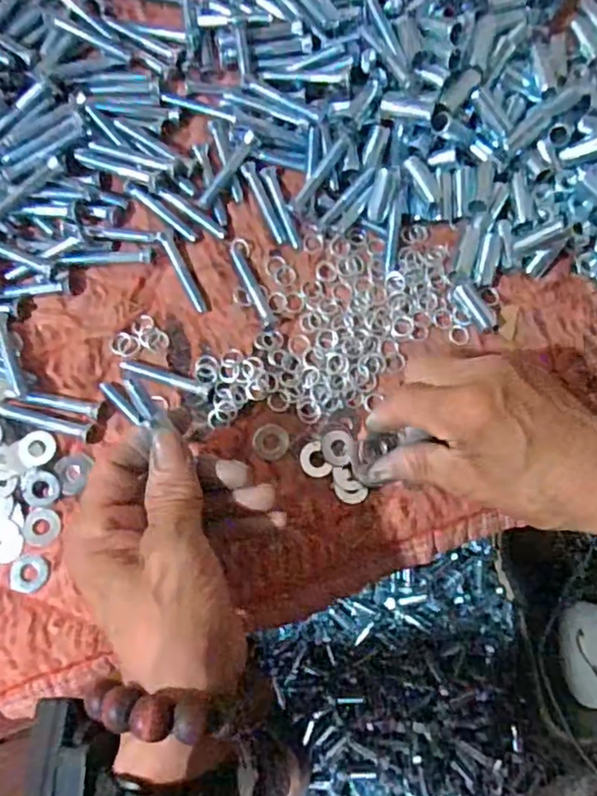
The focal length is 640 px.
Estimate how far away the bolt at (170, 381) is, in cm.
38.2
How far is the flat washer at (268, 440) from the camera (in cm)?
38.1
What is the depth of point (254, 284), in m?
0.398
